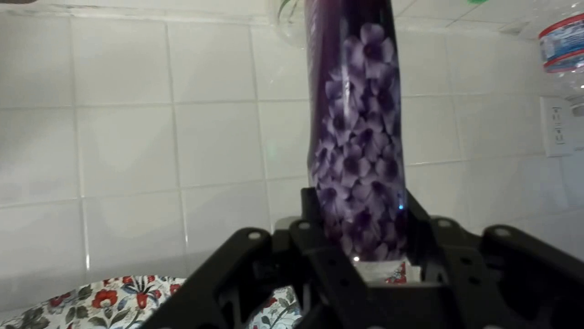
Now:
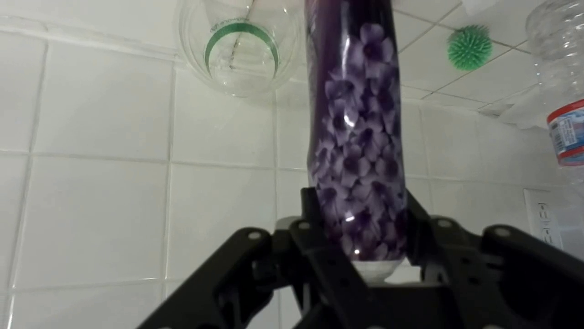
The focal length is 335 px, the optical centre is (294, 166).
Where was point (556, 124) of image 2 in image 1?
[543, 41]
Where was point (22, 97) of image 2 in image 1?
[160, 65]
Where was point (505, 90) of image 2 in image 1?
[520, 11]
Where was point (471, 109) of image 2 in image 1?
[491, 30]
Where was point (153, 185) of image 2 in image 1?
[249, 117]
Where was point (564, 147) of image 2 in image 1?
[546, 59]
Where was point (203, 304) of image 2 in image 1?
on the gripper
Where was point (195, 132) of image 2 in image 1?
[272, 77]
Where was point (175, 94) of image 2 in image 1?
[254, 50]
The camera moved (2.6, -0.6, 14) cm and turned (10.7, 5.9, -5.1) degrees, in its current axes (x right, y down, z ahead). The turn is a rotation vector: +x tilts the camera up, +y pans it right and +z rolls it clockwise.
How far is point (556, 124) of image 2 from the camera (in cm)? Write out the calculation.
Match in image 1: (543, 41)
Lens distortion: small
Without the rotation = (543, 41) rotated by (-10.7, -5.9, 5.1) degrees = (490, 132)
Disparity in x = 490 − 556 = -66 px
Pixels from centre = 490 − 294 = 196 px
Depth = (focal length × move right − pixels from centre × move ahead) ÷ disparity = (335 × 2.6 − 196 × 14) ÷ (-66) = (871 − 2744) ÷ (-66) = -1873 ÷ (-66) = 28.4 cm
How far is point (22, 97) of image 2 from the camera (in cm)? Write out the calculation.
Match in image 1: (160, 65)
Lens distortion: small
Without the rotation = (160, 65) rotated by (-10.7, -5.9, 5.1) degrees = (132, 114)
Disparity in x = 132 − 22 = 110 px
Pixels from centre = 132 − 294 = -162 px
Depth = (focal length × move right − pixels from centre × move ahead) ÷ disparity = (335 × 2.6 − (-162) × 14) ÷ 110 = (871 − (-2268)) ÷ 110 = 3139 ÷ 110 = 28.5 cm
